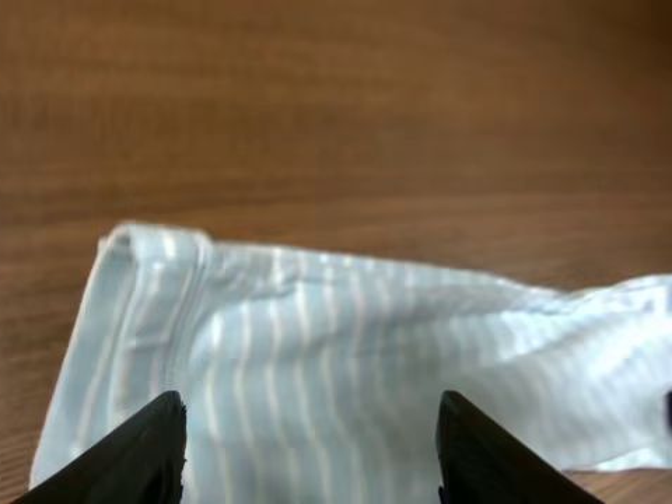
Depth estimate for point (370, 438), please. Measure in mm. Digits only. 167
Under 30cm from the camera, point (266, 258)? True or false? true
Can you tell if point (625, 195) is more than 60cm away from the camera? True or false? false
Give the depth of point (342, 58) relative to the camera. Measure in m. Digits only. 0.235
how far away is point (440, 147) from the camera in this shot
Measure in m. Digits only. 0.241
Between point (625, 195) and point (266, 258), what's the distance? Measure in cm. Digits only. 24.4
